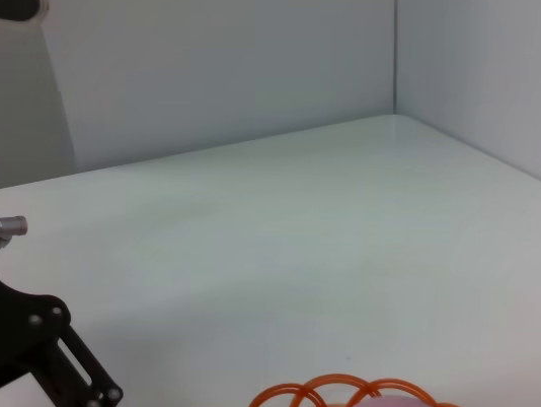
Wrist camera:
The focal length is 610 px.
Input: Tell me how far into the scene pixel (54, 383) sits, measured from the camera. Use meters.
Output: About 0.220 m from the camera.
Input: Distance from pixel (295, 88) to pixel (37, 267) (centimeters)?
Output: Close to 38.3 cm.
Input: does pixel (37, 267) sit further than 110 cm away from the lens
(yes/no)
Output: No.
